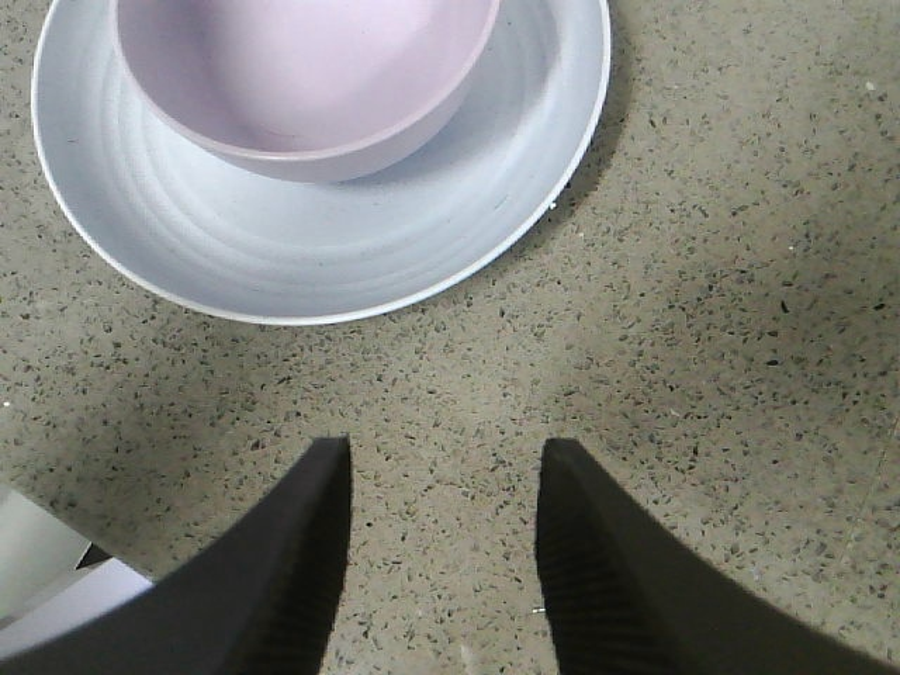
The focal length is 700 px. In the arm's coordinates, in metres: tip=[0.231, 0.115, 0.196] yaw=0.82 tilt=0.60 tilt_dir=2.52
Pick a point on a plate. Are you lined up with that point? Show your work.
Plate: pixel (229, 242)
Where the gripper would land if lowered vertically: (473, 489)
Gap right in the picture ≈ -0.092 m
Gap up in the picture ≈ 0.089 m
Picture right, in the arm's axes = (cos(yaw), sin(yaw)) = (cos(0.82), sin(0.82)) = (0.682, 0.731)
Picture up, in the arm's axes = (-sin(yaw), cos(yaw)) = (-0.731, 0.682)
Move = gap right * picture right + gap up * picture up = -0.092 * (0.682, 0.731) + 0.089 * (-0.731, 0.682) = (-0.128, -0.007) m
Goal = tip + move = (0.231, 0.115) + (-0.128, -0.007) = (0.103, 0.108) m
Length of the move = sqrt((-0.128)^2 + (-0.007)^2) = 0.128 m
Lined up (within 0.02 m)? 0.128 >= 0.02, so no
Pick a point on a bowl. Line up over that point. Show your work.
Bowl: pixel (298, 90)
Where the gripper would land if lowered vertically: (473, 489)
Gap right in the picture ≈ -0.072 m
Gap up in the picture ≈ 0.155 m
Picture right, in the arm's axes = (cos(yaw), sin(yaw)) = (cos(0.82), sin(0.82)) = (0.682, 0.731)
Picture up, in the arm's axes = (-sin(yaw), cos(yaw)) = (-0.731, 0.682)
Move = gap right * picture right + gap up * picture up = -0.072 * (0.682, 0.731) + 0.155 * (-0.731, 0.682) = (-0.162, 0.053) m
Goal = tip + move = (0.231, 0.115) + (-0.162, 0.053) = (0.069, 0.168) m
Length of the move = sqrt((-0.162)^2 + 0.053^2) = 0.170 m
Lined up before the move (within 0.02 m)? 0.170 >= 0.02, so no
